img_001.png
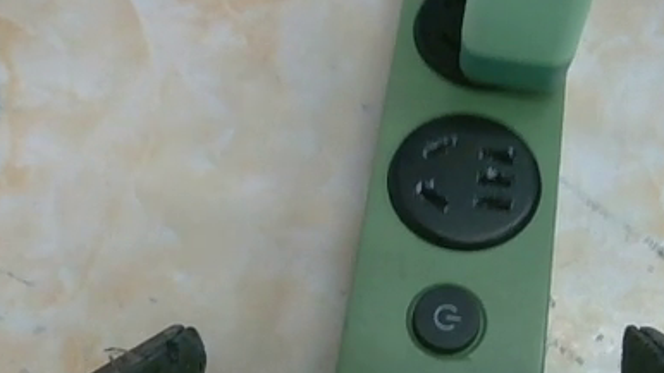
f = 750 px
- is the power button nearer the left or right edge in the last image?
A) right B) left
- A) right
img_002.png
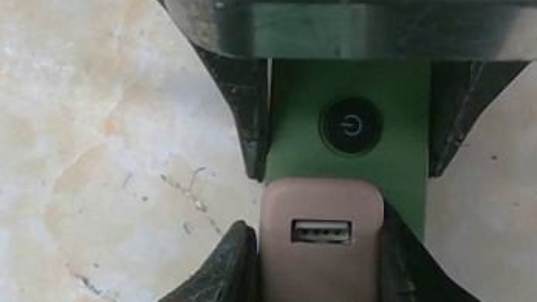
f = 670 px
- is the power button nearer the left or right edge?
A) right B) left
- A) right
